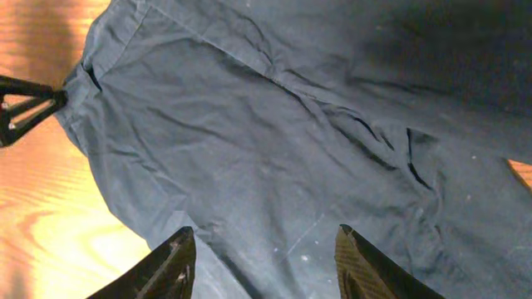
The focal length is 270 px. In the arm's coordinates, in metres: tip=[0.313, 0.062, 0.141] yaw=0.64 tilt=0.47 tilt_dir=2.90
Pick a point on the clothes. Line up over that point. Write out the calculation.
Clothes: pixel (274, 141)
Where the gripper would land: (317, 175)
Error right in the image ≈ -0.040 m
Error up in the image ≈ 0.031 m
Image right, in the arm's axes = (cos(yaw), sin(yaw)) = (cos(0.64), sin(0.64)) = (0.802, 0.597)
Image up, in the arm's axes = (-sin(yaw), cos(yaw)) = (-0.597, 0.802)
Move = error right × image right + error up × image up = -0.040 × (0.802, 0.597) + 0.031 × (-0.597, 0.802) = (-0.051, 0.001) m
Goal = tip + move = (0.313, 0.062) + (-0.051, 0.001) = (0.262, 0.063) m
Distance to move = √((-0.051)² + 0.001²) = 0.051 m
Already lined up (within 0.02 m)? 0.051 ≥ 0.02, so no
